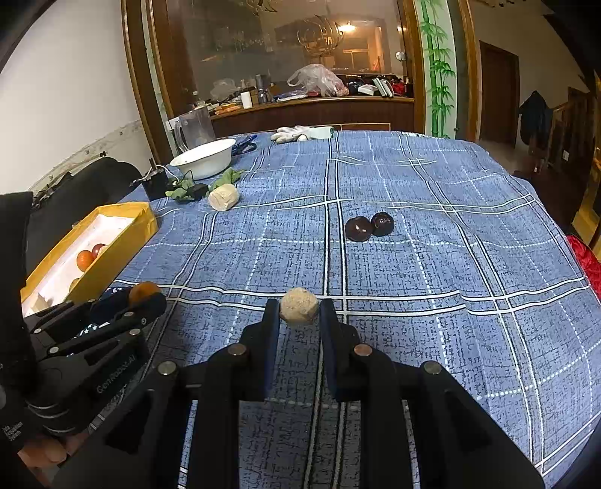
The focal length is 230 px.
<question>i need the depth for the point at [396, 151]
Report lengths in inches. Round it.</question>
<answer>Its depth is about 16in.</answer>
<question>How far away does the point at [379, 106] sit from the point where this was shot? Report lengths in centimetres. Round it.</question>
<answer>It's 73cm away.</answer>
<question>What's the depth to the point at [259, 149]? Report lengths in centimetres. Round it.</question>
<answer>Roughly 53cm from the viewpoint.</answer>
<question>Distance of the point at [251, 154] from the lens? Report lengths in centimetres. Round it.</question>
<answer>51cm.</answer>
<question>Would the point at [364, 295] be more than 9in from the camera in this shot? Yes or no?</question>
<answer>No</answer>
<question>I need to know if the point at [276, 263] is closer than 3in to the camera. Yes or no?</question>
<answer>No</answer>
